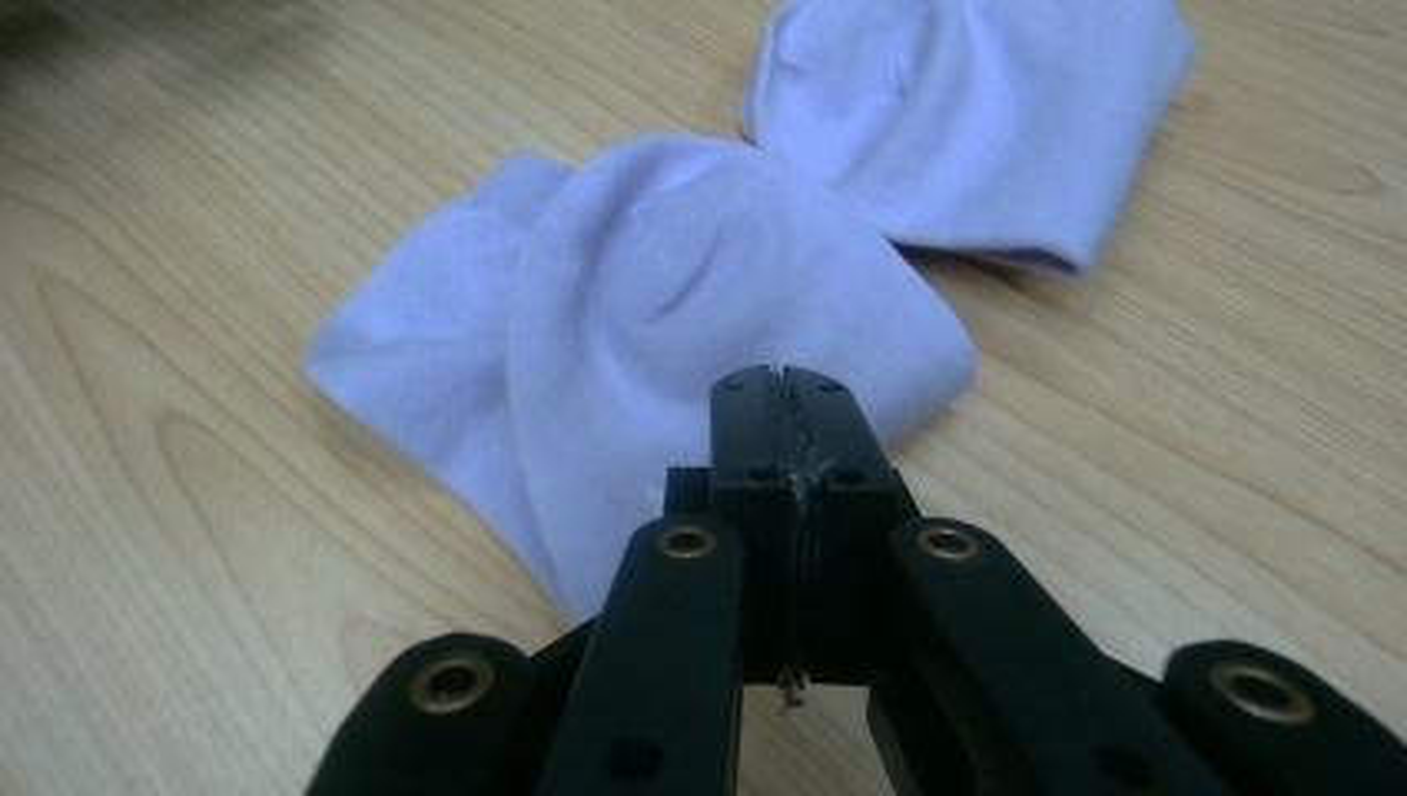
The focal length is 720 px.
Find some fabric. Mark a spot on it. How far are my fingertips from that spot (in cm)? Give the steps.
Where the fingertips would meet: at (759, 439), depth: about 11.2 cm
Fabric: at (529, 343), depth: about 11.4 cm
Forward = object depth - fingertip depth = 11.4 - 11.2 = 0.2 cm
Right of the fingertips: about -3.6 cm
Down from the fingertips: about -1.5 cm
Straight-line distance = sqrt(forward^2 + right^2 + down^2) = sqrt(0.2^2 + (-3.6)^2 + (-1.5)^2) = 3.9 cm
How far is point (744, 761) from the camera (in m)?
0.11
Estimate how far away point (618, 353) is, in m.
0.12
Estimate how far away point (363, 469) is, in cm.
13.3
